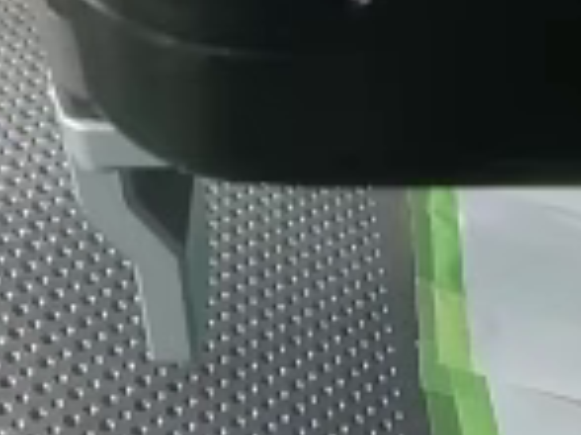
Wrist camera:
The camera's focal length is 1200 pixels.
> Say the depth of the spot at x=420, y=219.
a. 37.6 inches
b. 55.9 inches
a.
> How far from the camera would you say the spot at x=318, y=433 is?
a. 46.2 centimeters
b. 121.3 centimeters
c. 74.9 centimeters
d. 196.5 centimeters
c.
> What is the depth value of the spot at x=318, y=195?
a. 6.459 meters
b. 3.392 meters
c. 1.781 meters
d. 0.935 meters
d.
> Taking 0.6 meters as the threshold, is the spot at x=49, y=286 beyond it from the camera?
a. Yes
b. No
a.
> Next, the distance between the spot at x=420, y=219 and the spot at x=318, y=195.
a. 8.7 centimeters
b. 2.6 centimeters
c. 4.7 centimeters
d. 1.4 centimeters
a.
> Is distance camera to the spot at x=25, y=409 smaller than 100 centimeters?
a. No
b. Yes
b.
